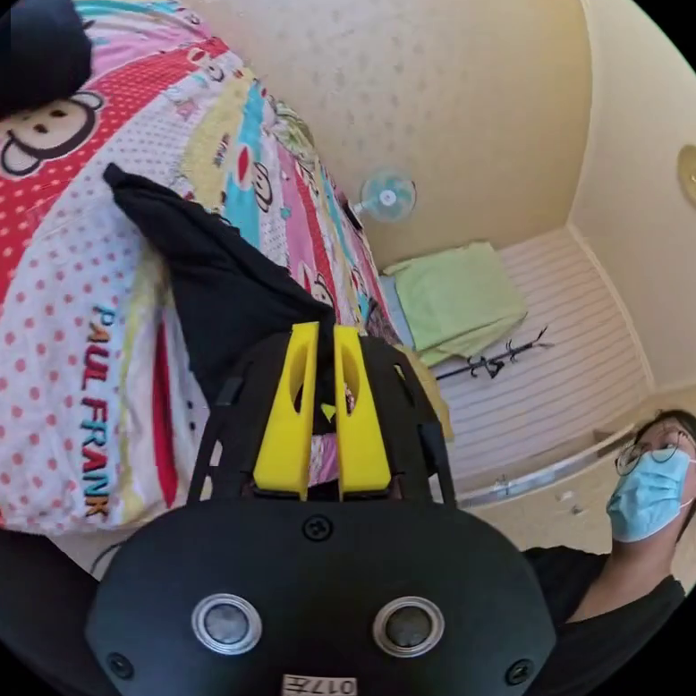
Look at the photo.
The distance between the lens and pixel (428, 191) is 1713 mm.
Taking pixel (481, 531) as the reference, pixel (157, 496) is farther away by 104 mm.
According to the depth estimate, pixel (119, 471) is 131 mm from the camera.
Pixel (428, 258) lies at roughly 2443 mm from the camera.
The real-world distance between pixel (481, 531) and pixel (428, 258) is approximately 2702 mm.
